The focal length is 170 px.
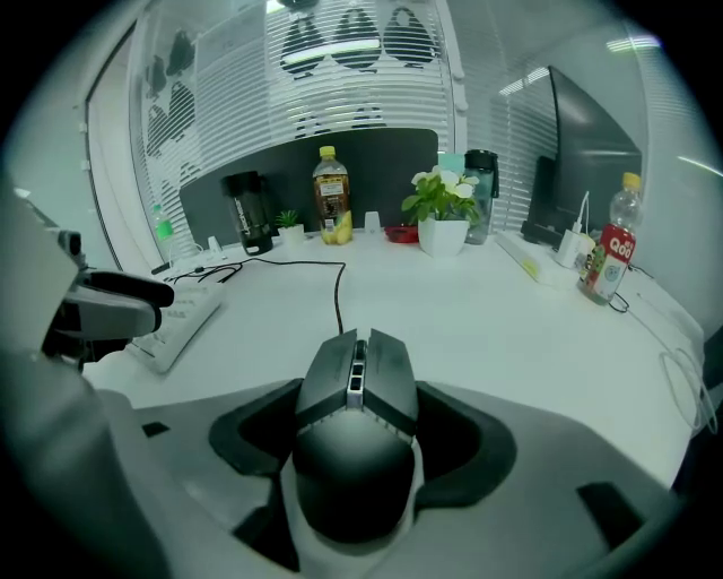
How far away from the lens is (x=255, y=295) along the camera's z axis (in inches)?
8.62

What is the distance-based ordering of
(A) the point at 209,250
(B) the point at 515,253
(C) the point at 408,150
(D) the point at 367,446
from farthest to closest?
1. (A) the point at 209,250
2. (C) the point at 408,150
3. (B) the point at 515,253
4. (D) the point at 367,446

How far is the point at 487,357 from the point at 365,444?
112 millimetres

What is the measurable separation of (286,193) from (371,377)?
46.1cm

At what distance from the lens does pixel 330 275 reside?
0.249 m

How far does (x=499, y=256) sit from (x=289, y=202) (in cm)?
49.7

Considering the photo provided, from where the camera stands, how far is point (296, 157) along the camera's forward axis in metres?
0.324

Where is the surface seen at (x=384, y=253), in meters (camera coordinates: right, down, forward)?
(0.042, -0.078, 0.305)

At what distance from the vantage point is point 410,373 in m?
0.099

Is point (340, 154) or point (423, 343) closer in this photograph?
point (423, 343)

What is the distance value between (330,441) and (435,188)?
0.937 feet

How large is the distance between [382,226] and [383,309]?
30.6 cm

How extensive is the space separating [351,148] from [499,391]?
46.9 centimetres

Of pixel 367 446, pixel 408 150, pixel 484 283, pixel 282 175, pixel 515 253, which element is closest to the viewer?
pixel 367 446

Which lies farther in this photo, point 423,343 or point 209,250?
point 209,250

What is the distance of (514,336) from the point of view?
12.5cm

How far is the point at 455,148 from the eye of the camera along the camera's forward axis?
0.304 m

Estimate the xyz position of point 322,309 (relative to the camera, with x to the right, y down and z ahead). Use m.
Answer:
(-0.043, 0.014, 0.183)

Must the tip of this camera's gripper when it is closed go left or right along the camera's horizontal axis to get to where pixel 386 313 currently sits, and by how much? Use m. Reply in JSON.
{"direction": "right", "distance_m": 0.033}

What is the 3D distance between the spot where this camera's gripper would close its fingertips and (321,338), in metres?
0.053

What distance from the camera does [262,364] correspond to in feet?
0.415

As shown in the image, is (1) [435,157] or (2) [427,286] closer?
(2) [427,286]

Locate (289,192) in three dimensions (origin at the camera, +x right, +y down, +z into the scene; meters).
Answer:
(-0.181, -0.262, 0.374)

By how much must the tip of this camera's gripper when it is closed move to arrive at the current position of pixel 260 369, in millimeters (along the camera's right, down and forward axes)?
(-77, 7, 16)

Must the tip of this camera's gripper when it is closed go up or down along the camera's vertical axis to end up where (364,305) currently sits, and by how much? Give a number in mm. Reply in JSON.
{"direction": "up", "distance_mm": 43}

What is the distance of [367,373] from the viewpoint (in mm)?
95

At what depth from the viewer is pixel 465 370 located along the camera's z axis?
10.9cm
